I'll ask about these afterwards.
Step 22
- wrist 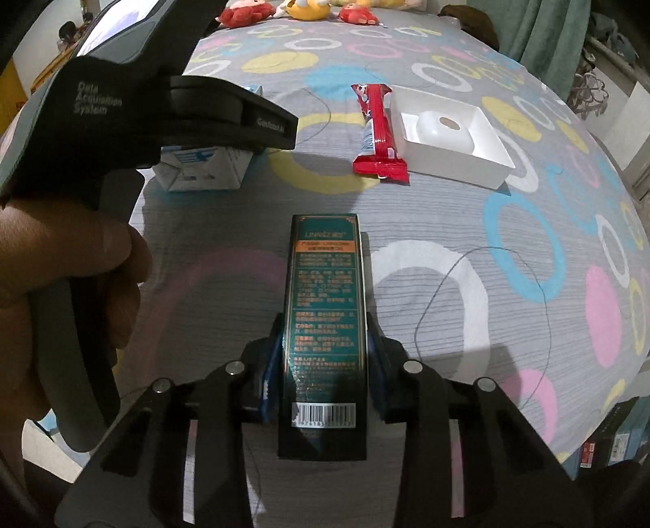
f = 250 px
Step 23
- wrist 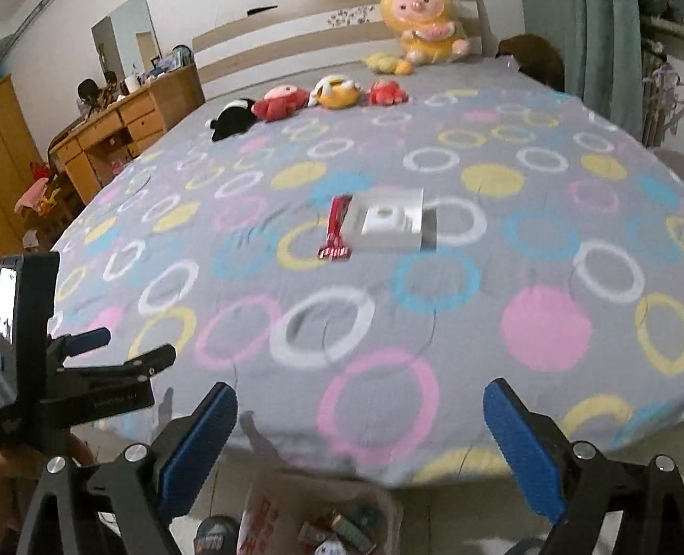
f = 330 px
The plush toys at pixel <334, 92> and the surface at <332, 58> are 1.070 meters apart.
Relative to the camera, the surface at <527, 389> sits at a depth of 0.231 meters.
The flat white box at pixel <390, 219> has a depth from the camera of 0.404 meters.
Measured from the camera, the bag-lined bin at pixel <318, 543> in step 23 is 0.479 meters away.
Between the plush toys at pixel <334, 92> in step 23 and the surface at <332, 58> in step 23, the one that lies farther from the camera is the surface at <332, 58> in step 23.
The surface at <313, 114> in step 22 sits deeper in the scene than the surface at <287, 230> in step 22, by 0.057 meters.
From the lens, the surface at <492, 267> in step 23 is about 0.339 meters away.
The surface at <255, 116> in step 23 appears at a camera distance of 1.038 meters.
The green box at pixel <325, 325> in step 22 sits 0.098 meters from the camera.
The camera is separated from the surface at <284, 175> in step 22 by 0.164 meters.
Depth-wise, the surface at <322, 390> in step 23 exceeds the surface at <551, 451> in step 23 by 0.211 meters.
